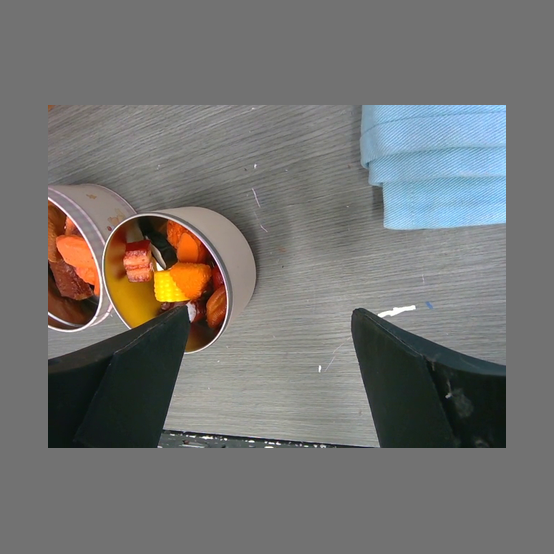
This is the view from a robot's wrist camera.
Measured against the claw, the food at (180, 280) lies left.
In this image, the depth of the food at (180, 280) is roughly 23.3 cm.
